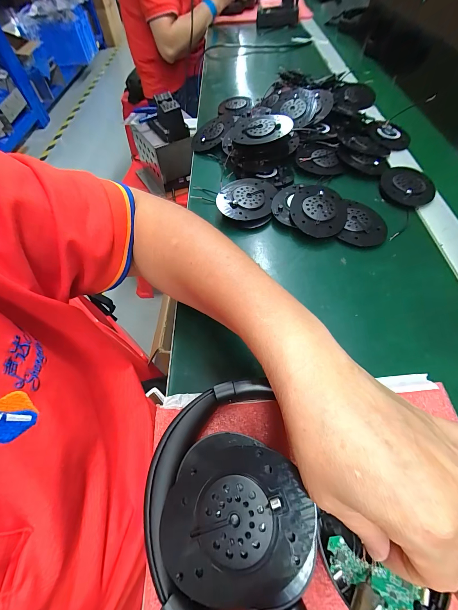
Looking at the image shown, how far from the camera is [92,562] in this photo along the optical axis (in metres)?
0.22

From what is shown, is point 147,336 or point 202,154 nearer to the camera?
point 202,154

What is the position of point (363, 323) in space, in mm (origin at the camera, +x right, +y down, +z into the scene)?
(133, 19, 264)

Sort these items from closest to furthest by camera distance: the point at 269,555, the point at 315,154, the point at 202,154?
the point at 269,555 < the point at 315,154 < the point at 202,154

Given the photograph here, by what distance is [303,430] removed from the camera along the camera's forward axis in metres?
0.13

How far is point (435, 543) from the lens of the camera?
103mm

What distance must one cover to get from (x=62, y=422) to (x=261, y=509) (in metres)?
0.14

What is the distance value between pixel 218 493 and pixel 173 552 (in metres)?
0.04

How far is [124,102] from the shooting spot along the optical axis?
4.223ft

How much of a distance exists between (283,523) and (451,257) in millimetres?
322

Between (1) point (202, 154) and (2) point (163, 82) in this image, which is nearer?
(1) point (202, 154)

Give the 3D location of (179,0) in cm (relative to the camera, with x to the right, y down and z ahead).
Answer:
(-14.2, -87.9, 76.9)

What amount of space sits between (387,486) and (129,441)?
0.25 metres

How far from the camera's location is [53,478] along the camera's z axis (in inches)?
6.80

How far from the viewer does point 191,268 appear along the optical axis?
190mm

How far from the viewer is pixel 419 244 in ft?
1.03

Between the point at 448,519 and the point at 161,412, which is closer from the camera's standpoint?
the point at 448,519

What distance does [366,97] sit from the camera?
52.0 centimetres

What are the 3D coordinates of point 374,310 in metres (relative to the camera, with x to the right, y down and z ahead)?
(0.148, 0.005, 0.270)

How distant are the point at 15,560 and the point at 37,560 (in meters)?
0.01

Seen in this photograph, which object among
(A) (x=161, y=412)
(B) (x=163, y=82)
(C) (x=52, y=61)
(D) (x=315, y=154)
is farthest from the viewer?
(C) (x=52, y=61)

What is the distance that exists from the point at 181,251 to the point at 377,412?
0.15 meters

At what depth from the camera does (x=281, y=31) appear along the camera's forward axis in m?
0.80
